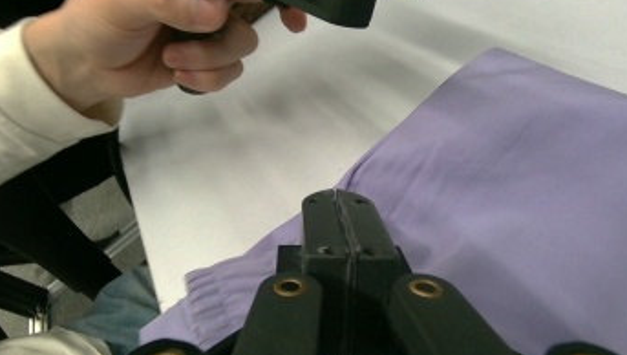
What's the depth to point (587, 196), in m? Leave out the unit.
0.160
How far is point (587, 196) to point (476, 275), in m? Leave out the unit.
0.053
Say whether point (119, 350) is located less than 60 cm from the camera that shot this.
Yes
